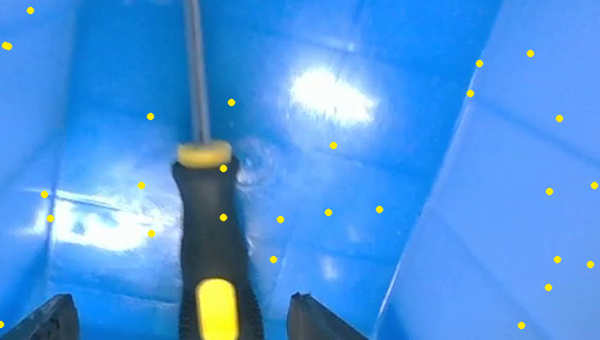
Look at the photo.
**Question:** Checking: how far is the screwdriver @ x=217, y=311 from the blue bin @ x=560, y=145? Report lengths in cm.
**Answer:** 10.7 centimetres

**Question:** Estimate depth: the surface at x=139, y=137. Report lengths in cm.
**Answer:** 19.6 centimetres

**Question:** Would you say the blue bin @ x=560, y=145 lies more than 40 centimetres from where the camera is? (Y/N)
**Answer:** N

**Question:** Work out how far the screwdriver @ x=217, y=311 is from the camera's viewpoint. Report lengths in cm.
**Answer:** 19.2 centimetres

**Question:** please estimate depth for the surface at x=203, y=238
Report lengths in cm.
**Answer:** 19.6 centimetres

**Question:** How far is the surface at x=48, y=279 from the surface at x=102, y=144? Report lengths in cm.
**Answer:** 5.5 centimetres

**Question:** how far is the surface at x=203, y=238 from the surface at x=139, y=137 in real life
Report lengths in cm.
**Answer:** 4.0 centimetres

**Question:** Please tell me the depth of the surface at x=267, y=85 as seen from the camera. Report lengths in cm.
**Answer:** 19.7 centimetres

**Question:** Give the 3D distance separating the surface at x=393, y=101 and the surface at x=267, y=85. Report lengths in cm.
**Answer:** 4.1 centimetres

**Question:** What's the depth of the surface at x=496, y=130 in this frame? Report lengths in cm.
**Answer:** 18.7 centimetres

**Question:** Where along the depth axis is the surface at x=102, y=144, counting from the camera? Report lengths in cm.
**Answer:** 19.4 centimetres

